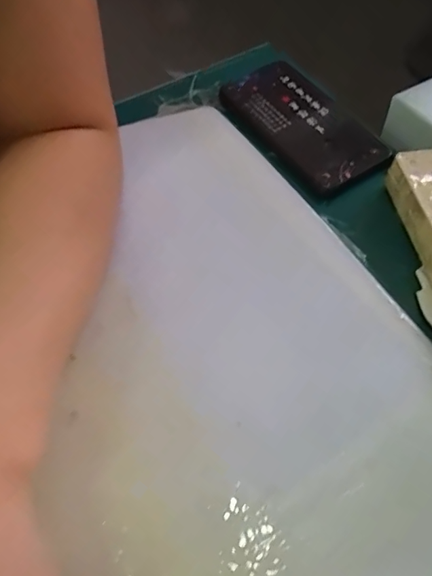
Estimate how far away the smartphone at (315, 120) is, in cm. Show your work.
Opposite edges: (249, 74), (360, 178)
True size parallel to the image plane: about 13.0 cm
Size in pixels = sqrt((360 - 249)^2 + (178 - 74)^2) = 152 px
Focal length: about 460 px
Depth = focal length * true size / size in pixels = 460 * 13.0 / 152 = 39.3 cm
